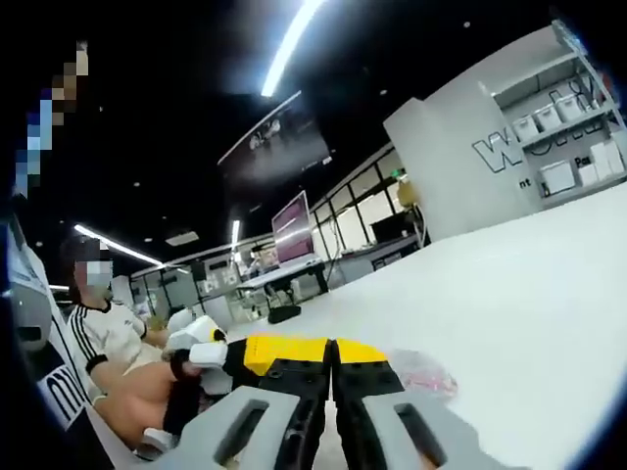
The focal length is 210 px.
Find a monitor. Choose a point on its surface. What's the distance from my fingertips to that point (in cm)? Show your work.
Where the fingertips would meet: at (342, 327), depth ≈ 12.8 cm
Monitor: at (290, 224), depth ≈ 83.3 cm
Ahead = object depth - fingertip depth = 83.3 - 12.8 = 70.5 cm
Right of the fingertips ≈ -15.5 cm
Down from the fingertips ≈ -13.3 cm
Distance = √(ahead² + right² + down²) = √(70.5² + (-15.5)² + (-13.3)²) = 73.4 cm
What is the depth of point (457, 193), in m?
2.482
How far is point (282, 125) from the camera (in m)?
0.718
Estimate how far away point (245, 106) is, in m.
2.000
